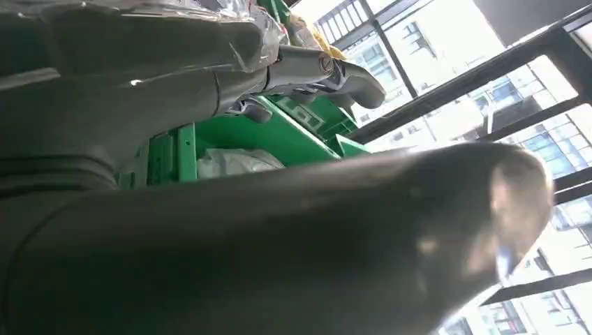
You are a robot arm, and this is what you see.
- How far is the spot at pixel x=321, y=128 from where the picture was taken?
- The depth is 85.4 cm.
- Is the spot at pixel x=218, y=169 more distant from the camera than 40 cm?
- No
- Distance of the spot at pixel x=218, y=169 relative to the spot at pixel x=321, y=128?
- roughly 54.8 cm
